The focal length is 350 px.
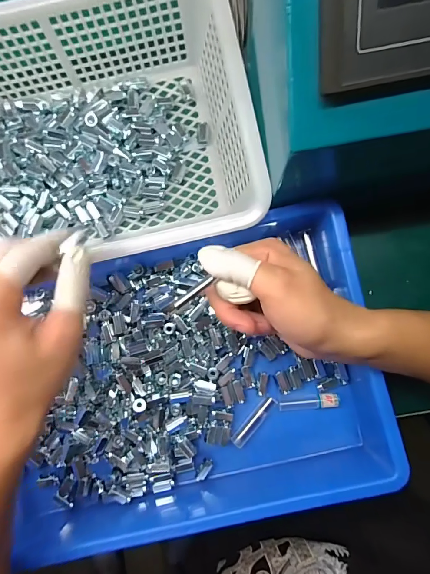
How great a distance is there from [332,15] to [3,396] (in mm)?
269

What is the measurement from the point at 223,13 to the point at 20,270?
0.26 m

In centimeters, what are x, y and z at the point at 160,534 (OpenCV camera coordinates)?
(-4.9, 22.4, 31.5)

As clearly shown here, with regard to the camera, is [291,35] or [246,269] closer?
[291,35]

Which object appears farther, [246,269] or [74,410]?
[74,410]

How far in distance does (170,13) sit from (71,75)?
0.387 feet

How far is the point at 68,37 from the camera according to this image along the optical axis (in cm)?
32.3

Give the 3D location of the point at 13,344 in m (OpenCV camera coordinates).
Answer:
(-0.115, 0.033, 0.199)

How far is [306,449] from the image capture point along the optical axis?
1.150 feet

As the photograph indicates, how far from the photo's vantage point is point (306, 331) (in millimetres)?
216

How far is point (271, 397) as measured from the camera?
337 mm

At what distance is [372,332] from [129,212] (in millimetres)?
260

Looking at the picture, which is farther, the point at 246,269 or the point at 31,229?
the point at 31,229

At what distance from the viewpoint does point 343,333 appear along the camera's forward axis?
22.0 cm

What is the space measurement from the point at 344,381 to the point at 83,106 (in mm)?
390

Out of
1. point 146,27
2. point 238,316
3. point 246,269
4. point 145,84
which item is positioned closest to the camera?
point 246,269

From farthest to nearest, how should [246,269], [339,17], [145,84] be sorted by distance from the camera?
[145,84], [246,269], [339,17]

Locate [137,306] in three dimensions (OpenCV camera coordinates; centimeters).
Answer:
(-7.5, 1.9, 33.8)

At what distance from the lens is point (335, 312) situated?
221mm

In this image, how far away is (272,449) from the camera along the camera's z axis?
0.35 m

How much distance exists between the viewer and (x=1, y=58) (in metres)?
0.33

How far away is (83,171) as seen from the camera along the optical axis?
1.168 ft

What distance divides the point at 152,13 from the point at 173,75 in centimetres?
6.0
